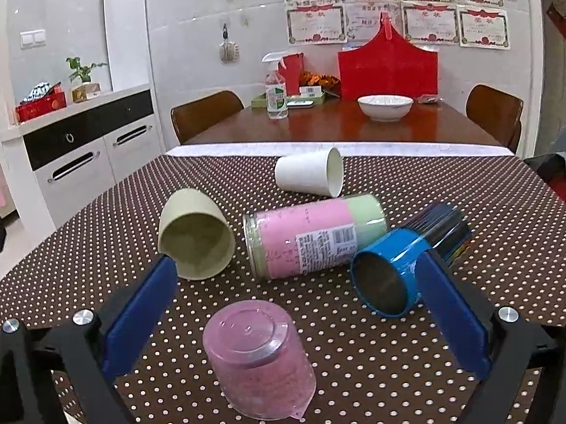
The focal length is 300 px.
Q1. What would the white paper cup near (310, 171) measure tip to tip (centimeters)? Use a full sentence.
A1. Taking its longest dimension, the white paper cup near (310, 171) measures about 10.7 cm.

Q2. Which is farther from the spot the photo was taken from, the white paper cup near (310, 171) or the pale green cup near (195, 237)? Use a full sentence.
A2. For the white paper cup near (310, 171) versus the pale green cup near (195, 237), the deeper object is the white paper cup.

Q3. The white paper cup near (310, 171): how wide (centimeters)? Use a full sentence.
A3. The white paper cup near (310, 171) measures 6.1 cm across.

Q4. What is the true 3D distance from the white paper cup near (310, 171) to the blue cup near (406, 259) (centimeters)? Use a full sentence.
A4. Between the white paper cup near (310, 171) and the blue cup near (406, 259), the distance is 22.8 cm.

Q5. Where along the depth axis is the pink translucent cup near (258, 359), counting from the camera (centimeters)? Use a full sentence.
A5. From where the picture was taken, the pink translucent cup near (258, 359) is about 13.2 cm away.

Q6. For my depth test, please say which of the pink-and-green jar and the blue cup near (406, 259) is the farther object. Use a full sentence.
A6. For the pink-and-green jar versus the blue cup near (406, 259), the deeper object is the pink-and-green jar.

